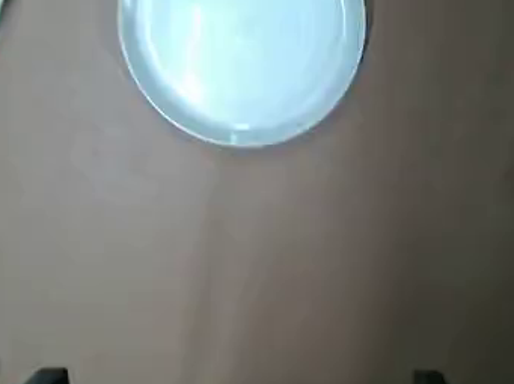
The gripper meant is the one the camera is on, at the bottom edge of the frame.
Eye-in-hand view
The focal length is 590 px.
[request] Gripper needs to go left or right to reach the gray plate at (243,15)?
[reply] left
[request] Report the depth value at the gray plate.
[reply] 45.0 centimetres
